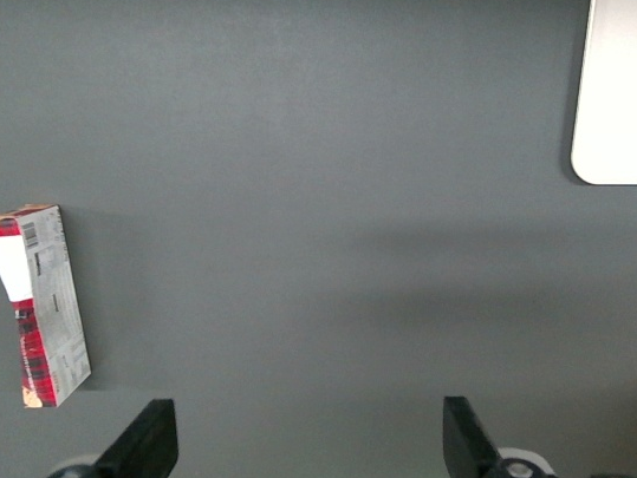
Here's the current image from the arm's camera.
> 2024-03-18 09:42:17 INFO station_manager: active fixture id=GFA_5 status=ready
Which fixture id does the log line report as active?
The active fixture id is GFA_5.
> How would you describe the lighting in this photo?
Dim, with soft shadows
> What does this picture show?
A plain grey surface with a red, white and black printed carton at the left, part of a white rounded-corner object at the upper right, and two dark gripper fingers at the bottom edge.
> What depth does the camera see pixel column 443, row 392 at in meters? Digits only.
0.619
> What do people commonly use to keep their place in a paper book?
A bookmark
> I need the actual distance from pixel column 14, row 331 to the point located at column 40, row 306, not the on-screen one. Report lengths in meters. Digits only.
0.135
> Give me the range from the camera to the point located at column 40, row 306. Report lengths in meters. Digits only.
0.547
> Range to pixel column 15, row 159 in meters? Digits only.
0.575
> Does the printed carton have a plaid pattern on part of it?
Yes, part of it has a red and black plaid pattern.
